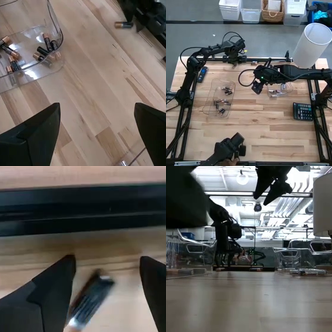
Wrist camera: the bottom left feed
From the image, the width of the loose dark battery located at <90, 302> is estimated at 1.4 cm.
The depth of the black rail located at <78, 207> is 8.0 cm.
